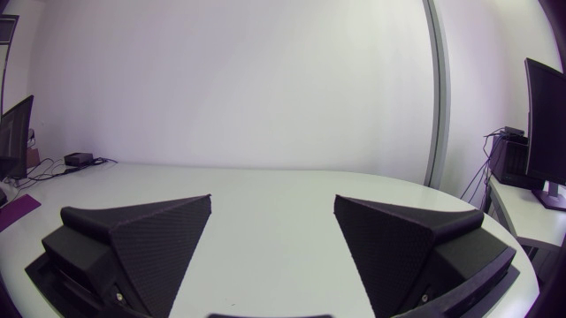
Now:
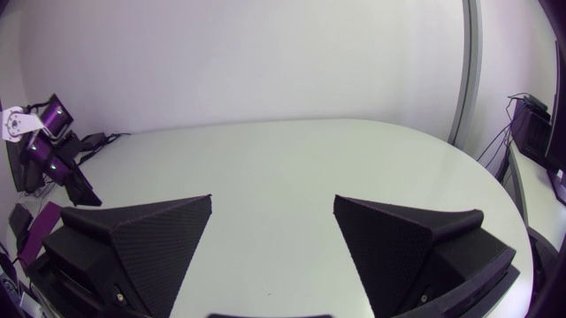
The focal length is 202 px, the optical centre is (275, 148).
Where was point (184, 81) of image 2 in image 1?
[176, 120]
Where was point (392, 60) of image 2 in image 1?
[367, 113]
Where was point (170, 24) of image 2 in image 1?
[173, 64]
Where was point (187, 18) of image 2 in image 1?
[189, 62]
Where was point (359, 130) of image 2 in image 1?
[335, 177]
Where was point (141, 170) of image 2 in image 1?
[122, 191]
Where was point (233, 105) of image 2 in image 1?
[217, 149]
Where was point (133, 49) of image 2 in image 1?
[135, 80]
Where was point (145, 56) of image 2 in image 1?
[145, 89]
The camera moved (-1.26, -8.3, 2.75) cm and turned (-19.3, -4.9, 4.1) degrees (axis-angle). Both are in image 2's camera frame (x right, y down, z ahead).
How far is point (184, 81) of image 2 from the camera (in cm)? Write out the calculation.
Match in image 1: (176, 120)
Lens distortion: too large to triangulate
Depth by eye ≈ 69.7 cm
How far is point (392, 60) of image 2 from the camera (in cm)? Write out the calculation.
Match in image 1: (367, 113)
Lens distortion: too large to triangulate
Depth by eye ≈ 58.6 cm
